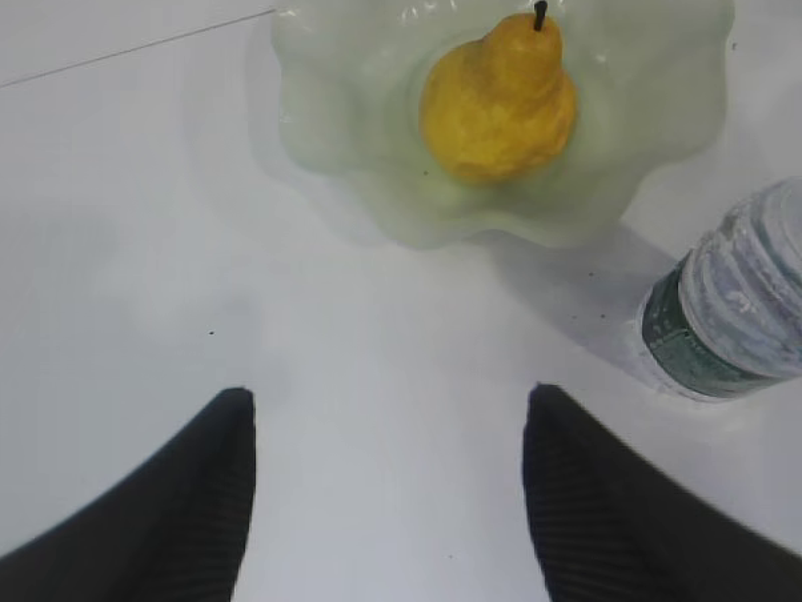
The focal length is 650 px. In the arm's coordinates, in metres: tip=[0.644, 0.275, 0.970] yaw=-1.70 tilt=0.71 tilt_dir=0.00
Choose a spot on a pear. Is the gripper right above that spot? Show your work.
Pear: pixel (498, 97)
Where the gripper would land: (429, 468)
Offset right in the image ≈ 0.036 m
Offset up in the image ≈ 0.153 m
Image right, in the arm's axes = (cos(yaw), sin(yaw)) = (cos(-1.70), sin(-1.70)) = (-0.129, -0.992)
Image up, in the arm's axes = (-sin(yaw), cos(yaw)) = (0.992, -0.129)
Move = offset right × image right + offset up × image up = 0.036 × (-0.129, -0.992) + 0.153 × (0.992, -0.129) = (0.147, -0.055) m
New position = tip + move = (0.644, 0.275) + (0.147, -0.055) = (0.791, 0.220) m
Length of the move = √(0.147² + (-0.055)²) = 0.157 m
Lined up (within 0.02 m)? 0.157 ≥ 0.02, so no
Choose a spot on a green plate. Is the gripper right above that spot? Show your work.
Green plate: pixel (337, 121)
Where the gripper would land: (429, 468)
Offset right in the image ≈ -0.044 m
Offset up in the image ≈ 0.172 m
Image right, in the arm's axes = (cos(yaw), sin(yaw)) = (cos(-1.70), sin(-1.70)) = (-0.129, -0.992)
Image up, in the arm's axes = (-sin(yaw), cos(yaw)) = (0.992, -0.129)
Move = offset right × image right + offset up × image up = -0.044 × (-0.129, -0.992) + 0.172 × (0.992, -0.129) = (0.176, 0.021) m
New position = tip + move = (0.644, 0.275) + (0.176, 0.021) = (0.820, 0.296) m
Length of the move = √(0.176² + 0.021²) = 0.177 m
Lined up (within 0.02 m)? 0.177 ≥ 0.02, so no
